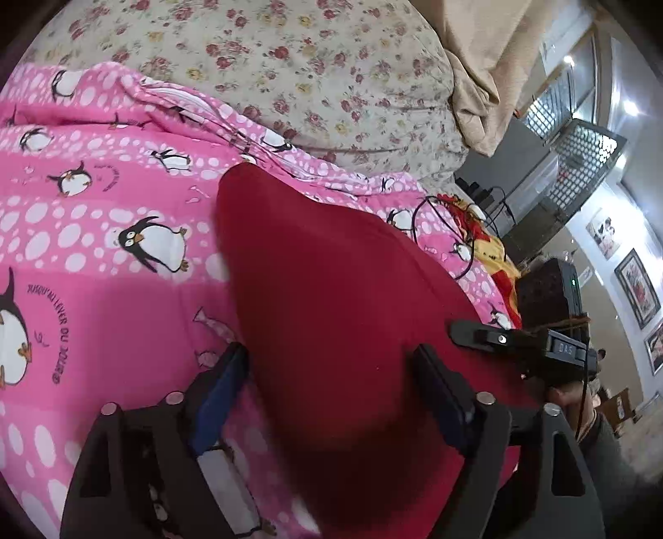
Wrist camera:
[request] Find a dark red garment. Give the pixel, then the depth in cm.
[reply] [332, 299], 11.8 centimeters
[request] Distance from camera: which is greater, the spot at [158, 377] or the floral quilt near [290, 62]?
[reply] the floral quilt near [290, 62]
